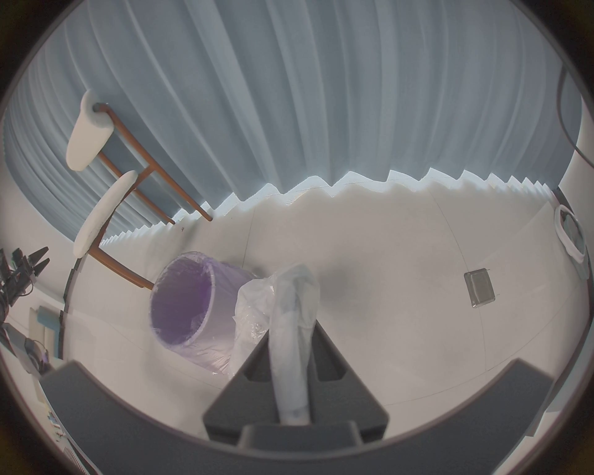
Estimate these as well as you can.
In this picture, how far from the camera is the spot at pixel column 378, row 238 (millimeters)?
In this image, the depth of the spot at pixel column 378, row 238 is roughly 515 millimeters.

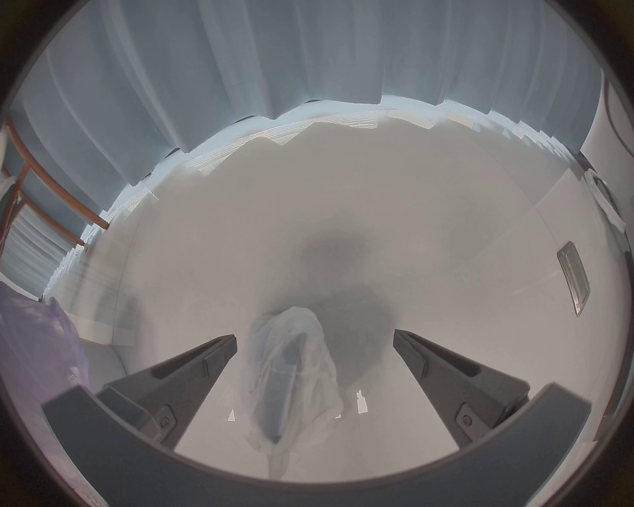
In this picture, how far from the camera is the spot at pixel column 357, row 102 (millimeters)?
In this image, the depth of the spot at pixel column 357, row 102 is roughly 308 millimeters.

